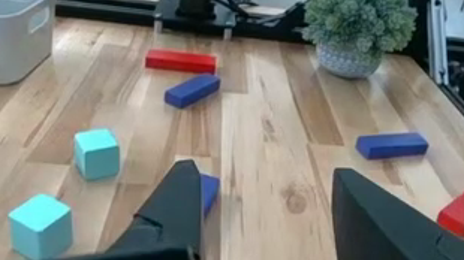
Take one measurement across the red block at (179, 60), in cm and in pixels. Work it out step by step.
True size ~ 9.0 cm
Opposite edges: (145, 57), (215, 65)
Size in the image = sqrt((215 - 145)**2 + (65 - 57)**2) = 70 px
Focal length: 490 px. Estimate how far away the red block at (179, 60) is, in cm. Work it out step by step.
Depth = focal length * true size / size in the image = 490 * 9.0 / 70 = 63.0 cm
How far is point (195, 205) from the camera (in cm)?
8.3
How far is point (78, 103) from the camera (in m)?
0.52
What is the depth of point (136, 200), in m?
0.40
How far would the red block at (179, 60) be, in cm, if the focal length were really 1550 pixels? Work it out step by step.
Depth = focal length * true size / size in the image = 1550 * 9.0 / 70 = 199.3 cm
